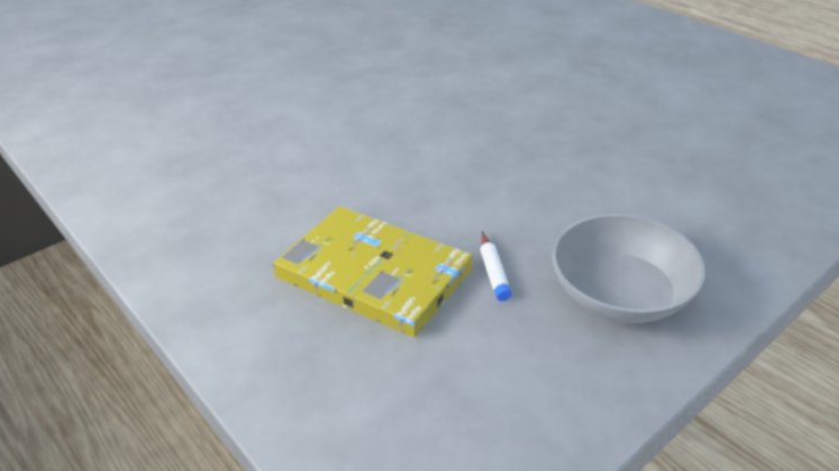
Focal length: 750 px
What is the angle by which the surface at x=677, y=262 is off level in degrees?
56

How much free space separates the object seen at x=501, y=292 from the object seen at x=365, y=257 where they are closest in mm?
11

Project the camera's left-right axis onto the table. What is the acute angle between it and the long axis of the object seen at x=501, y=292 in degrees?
82

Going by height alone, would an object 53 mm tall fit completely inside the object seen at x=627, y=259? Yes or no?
No

